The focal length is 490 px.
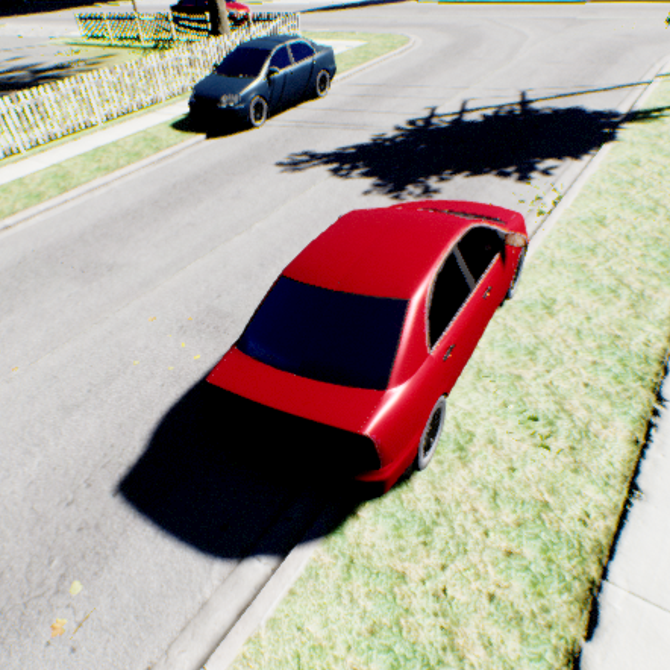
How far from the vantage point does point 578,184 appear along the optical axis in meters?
9.26

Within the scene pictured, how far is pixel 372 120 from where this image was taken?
13.3 meters

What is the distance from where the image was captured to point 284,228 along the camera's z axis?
872cm

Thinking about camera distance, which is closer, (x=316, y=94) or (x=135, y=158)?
(x=135, y=158)

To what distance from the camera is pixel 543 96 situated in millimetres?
14044

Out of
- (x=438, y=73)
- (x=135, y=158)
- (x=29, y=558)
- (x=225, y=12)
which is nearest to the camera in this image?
(x=29, y=558)

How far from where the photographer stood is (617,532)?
3957mm

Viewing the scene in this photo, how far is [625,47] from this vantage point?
58.3 feet

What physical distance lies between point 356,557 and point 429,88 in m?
14.9

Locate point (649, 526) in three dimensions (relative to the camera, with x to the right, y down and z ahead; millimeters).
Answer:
(2550, 1578, 3994)

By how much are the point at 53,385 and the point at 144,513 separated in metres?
2.42

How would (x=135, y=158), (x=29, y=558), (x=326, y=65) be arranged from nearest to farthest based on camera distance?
1. (x=29, y=558)
2. (x=135, y=158)
3. (x=326, y=65)

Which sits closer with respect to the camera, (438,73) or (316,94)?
(316,94)

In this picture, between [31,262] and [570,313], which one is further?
[31,262]

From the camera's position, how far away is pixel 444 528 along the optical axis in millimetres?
4010

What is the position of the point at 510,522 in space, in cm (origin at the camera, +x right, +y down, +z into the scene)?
(146, 158, 404)

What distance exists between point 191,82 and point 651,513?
17.8 m

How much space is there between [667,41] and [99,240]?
19.8 m

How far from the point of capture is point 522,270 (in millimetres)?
7091

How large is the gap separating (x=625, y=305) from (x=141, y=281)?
6.78 m

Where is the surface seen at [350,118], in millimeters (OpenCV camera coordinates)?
(370, -5677, 13514)

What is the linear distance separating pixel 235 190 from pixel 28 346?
5354 millimetres

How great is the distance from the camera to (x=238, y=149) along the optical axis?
12183 mm
